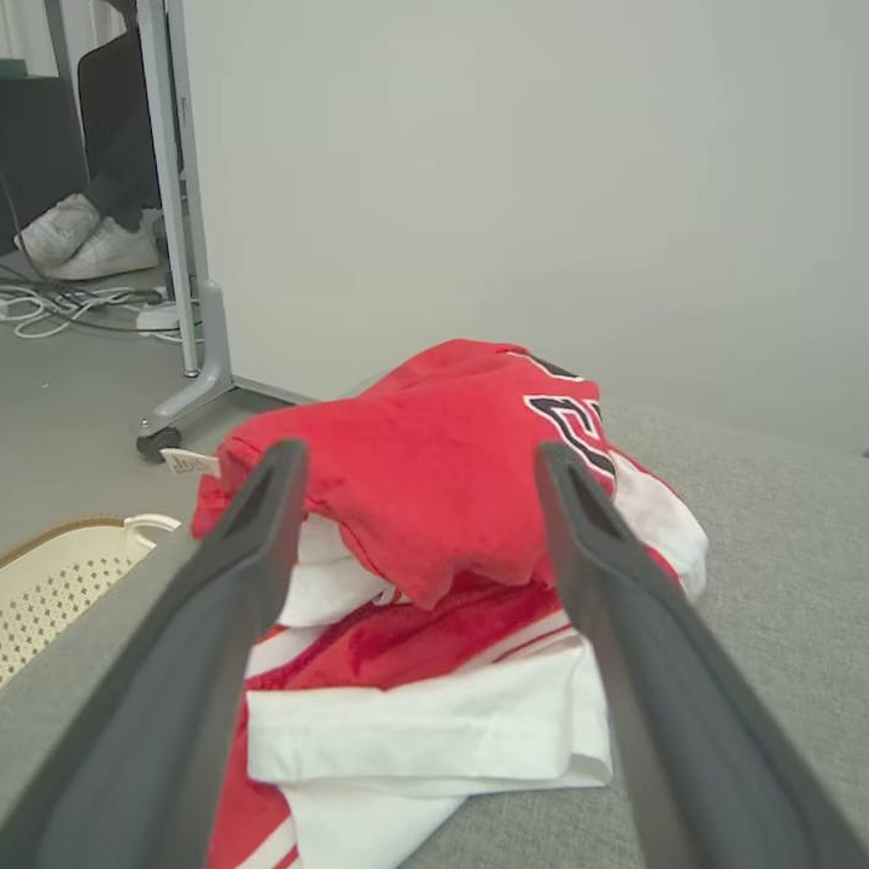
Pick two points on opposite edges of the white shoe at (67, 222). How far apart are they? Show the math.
Physical span ≈ 20.2 cm
Edge pixels: (31, 259), (88, 202)
Apparent span = √((88 − 31)² + (259 − 202)²) = 81 px
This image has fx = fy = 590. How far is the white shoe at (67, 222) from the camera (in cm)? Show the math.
Depth = focal length × physical span ÷ apparent span = 590 × 20.2 ÷ 81 = 147.1 cm
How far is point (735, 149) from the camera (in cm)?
59.7
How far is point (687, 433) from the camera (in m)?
0.415
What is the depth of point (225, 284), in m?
0.955
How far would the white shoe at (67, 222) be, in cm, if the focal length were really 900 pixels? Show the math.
Depth = focal length × physical span ÷ apparent span = 900 × 20.2 ÷ 81 = 224.4 cm
